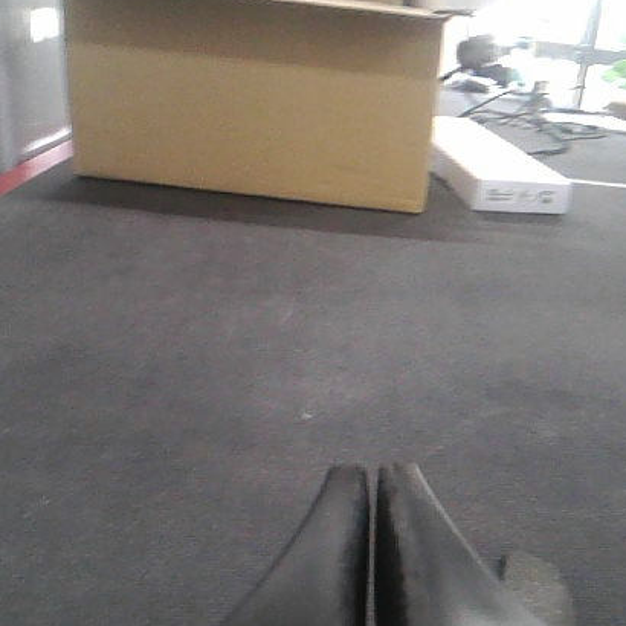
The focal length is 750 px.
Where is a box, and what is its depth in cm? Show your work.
Location: (293, 96)
Endpoints: (69, 72), (433, 111)
Span in the image = √((433 - 69)² + (111 - 72)²) = 366 px
Actual span ≈ 44.9 cm
Distance = focal length × actual span / span in the image = 750 × 44.9 / 366 = 92.0 cm
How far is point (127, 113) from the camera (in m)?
0.945
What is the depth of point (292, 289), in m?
0.699
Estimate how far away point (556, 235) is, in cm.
97.3
